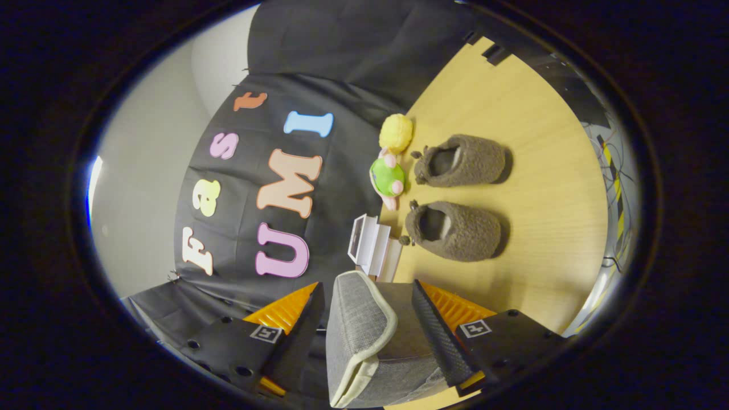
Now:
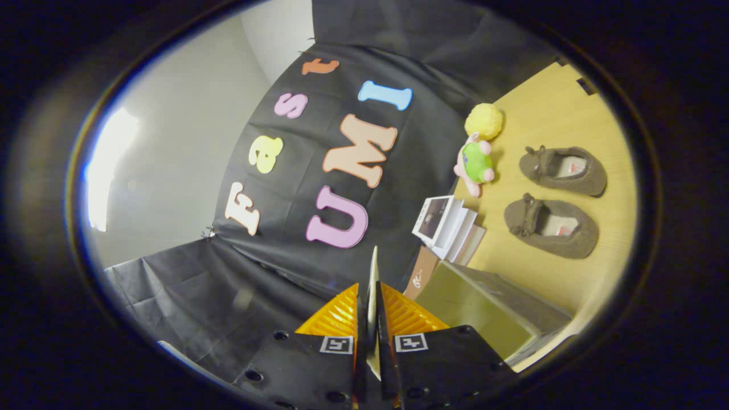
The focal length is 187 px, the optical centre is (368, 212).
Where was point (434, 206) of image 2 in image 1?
[358, 226]
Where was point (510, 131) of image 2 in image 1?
[419, 137]
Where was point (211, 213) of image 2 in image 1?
[171, 258]
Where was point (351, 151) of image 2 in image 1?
[280, 186]
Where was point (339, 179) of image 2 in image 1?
[274, 214]
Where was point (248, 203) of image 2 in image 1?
[200, 245]
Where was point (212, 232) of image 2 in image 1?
[176, 275]
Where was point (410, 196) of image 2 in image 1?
[346, 220]
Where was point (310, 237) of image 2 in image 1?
[260, 271]
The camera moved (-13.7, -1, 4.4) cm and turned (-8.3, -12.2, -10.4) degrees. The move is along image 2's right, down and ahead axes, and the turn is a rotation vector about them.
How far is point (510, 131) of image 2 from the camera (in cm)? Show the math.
Match in image 1: (419, 137)
Lens distortion: too large to triangulate
Estimated depth ≈ 44.0 cm
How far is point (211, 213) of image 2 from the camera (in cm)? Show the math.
Match in image 1: (171, 258)
Lens distortion: too large to triangulate
Estimated depth ≈ 100.1 cm
